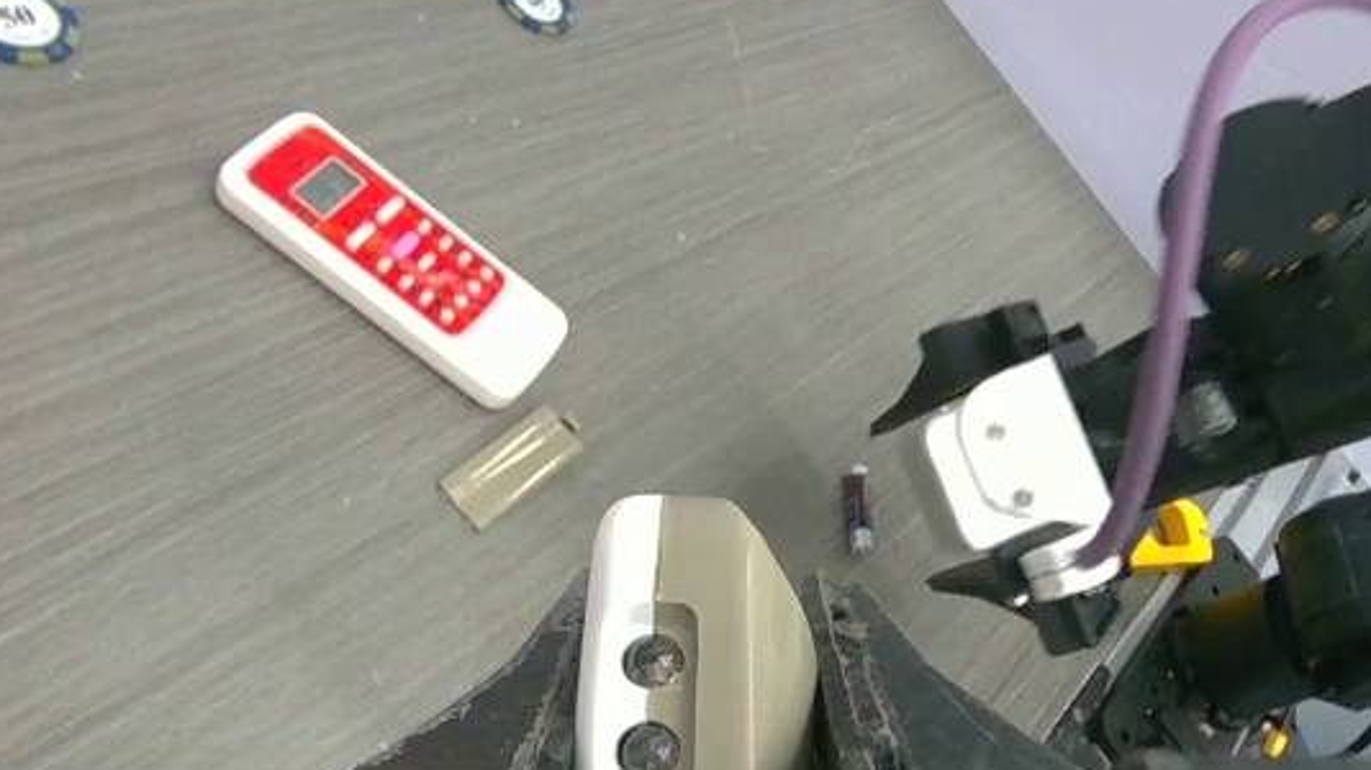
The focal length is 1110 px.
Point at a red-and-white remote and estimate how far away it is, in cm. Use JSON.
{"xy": [311, 193], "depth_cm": 40.8}
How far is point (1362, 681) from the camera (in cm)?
49.3
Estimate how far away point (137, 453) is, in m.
0.35
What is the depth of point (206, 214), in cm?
39.9
